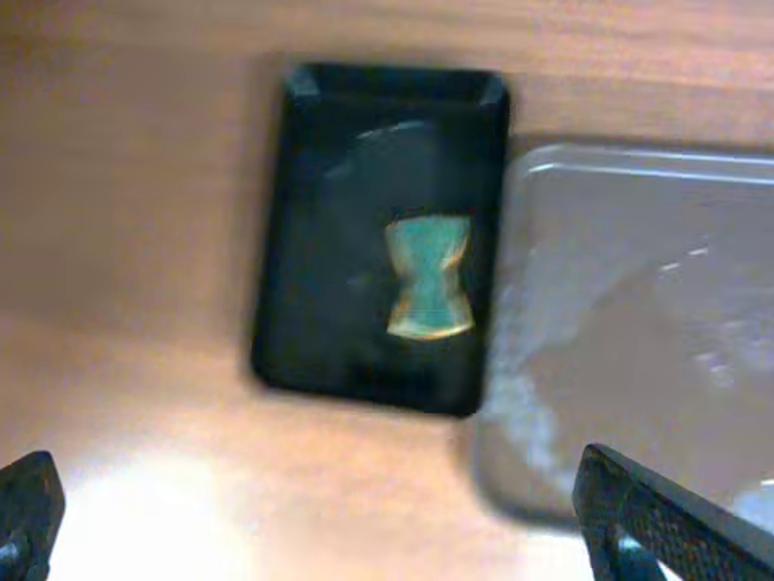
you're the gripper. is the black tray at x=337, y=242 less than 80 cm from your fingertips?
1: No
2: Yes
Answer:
2: Yes
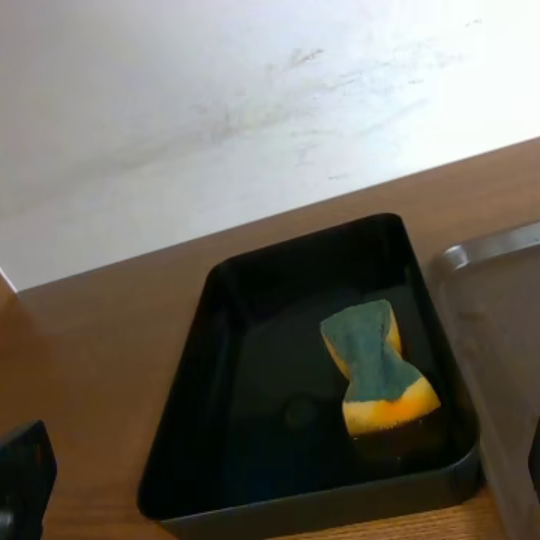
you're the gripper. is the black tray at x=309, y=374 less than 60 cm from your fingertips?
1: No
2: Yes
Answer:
2: Yes
